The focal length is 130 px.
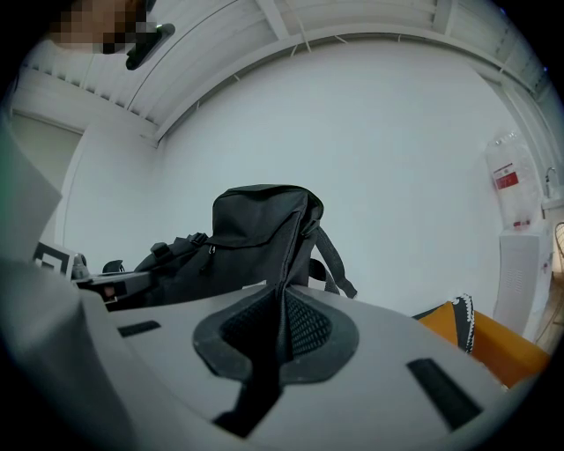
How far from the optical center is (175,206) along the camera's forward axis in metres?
0.98

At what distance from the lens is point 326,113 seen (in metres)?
0.60

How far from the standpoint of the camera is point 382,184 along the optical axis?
1.569 feet

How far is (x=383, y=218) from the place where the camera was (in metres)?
0.47

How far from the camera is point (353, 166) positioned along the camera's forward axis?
20.89 inches

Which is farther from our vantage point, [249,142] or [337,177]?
[249,142]

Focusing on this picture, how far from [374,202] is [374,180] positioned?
0.10m

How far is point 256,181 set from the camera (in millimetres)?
700

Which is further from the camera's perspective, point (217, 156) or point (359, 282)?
point (217, 156)

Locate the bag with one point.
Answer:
(256, 229)

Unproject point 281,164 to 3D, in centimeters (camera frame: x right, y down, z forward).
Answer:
(0.2, -29.3, 65.9)

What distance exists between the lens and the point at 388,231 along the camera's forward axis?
0.46 meters

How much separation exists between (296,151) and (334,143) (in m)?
0.19

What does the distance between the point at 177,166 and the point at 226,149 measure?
2.242 ft

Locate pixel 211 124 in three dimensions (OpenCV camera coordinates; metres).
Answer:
(-0.626, -0.857, 0.951)

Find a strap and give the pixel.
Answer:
(336, 262)

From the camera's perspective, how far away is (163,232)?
102.1 cm

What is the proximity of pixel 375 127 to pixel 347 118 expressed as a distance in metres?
0.15

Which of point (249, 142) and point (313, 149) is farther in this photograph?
point (249, 142)
